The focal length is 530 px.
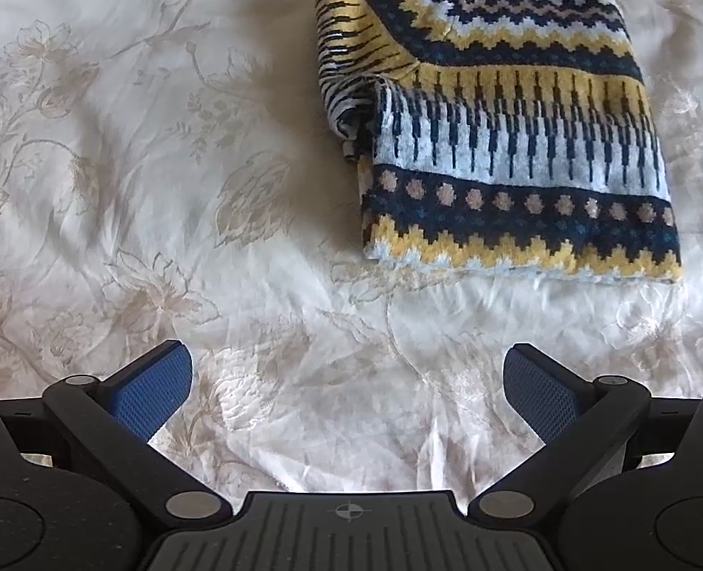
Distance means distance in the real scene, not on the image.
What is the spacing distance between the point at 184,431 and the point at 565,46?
336 mm

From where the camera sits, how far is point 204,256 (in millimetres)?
309

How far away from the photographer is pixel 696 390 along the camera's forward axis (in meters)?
0.287

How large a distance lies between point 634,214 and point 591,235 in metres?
0.033

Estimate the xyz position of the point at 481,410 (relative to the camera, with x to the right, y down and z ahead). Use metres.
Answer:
(0.076, 0.075, 0.301)

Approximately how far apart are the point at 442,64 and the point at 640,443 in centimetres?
27.0

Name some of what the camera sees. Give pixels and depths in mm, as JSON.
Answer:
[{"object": "white floral bedspread", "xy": [69, 94], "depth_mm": 335}, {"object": "folded knit sweater", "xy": [504, 116], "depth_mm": 284}]

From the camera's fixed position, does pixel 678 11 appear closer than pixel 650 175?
No

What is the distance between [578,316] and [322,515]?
27.8 cm

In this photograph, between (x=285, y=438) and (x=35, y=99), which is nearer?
(x=285, y=438)

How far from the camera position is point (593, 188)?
10.92 inches

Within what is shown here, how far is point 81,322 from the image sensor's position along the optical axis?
306 mm

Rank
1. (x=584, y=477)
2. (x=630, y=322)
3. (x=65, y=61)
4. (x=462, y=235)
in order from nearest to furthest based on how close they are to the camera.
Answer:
(x=584, y=477) < (x=462, y=235) < (x=630, y=322) < (x=65, y=61)

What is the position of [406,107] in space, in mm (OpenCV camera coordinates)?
(30, -96, 277)

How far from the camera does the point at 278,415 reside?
0.995 ft

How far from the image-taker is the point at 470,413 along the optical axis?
30.1cm

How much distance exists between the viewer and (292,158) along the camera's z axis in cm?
30.7

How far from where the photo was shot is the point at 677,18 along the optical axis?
0.357 metres
